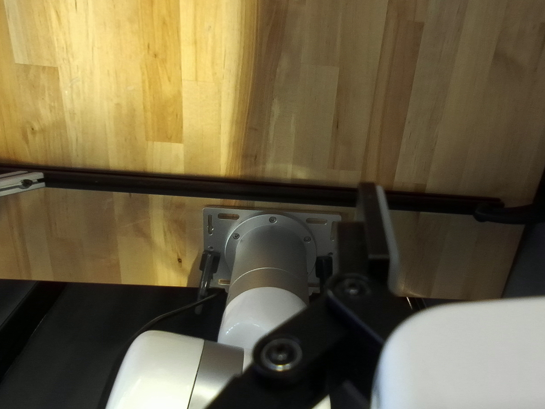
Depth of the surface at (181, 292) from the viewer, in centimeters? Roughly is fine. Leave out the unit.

105

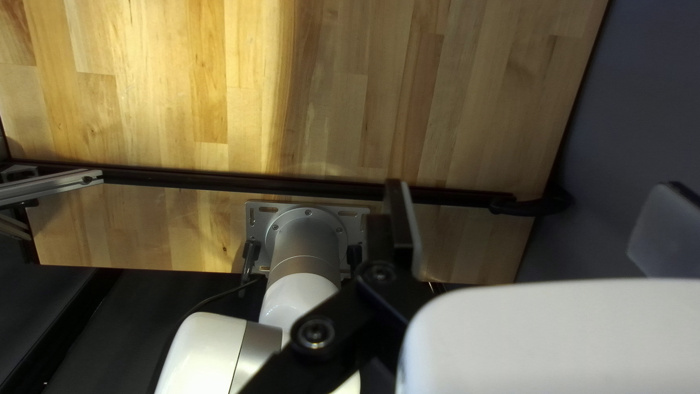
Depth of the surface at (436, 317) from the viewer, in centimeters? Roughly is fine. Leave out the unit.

7

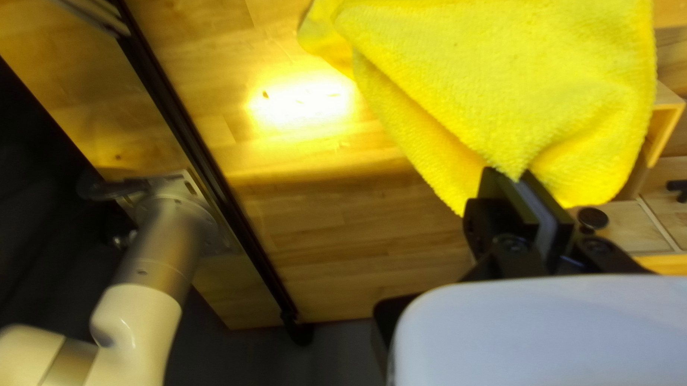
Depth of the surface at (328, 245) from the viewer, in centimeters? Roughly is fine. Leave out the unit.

67

